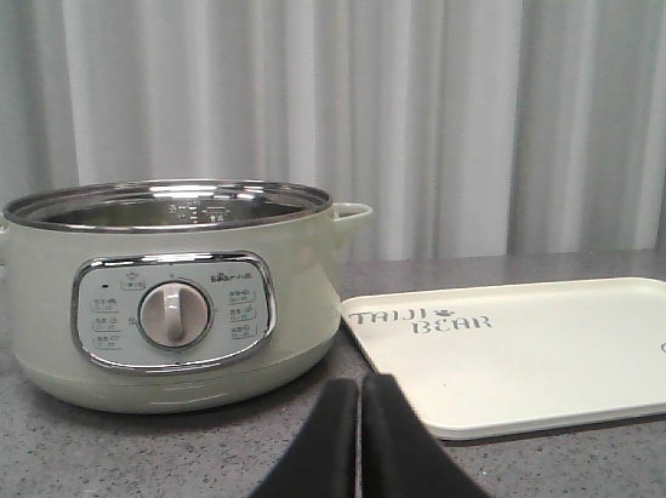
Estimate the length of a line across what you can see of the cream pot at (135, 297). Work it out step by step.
Physical size ≈ 22.3 cm
Endpoints: (9, 304), (336, 287)
Size in the image = √((336 − 9)² + (304 − 287)²) = 327 px
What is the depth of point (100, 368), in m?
0.365
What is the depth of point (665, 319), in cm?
58.1
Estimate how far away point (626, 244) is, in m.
0.913
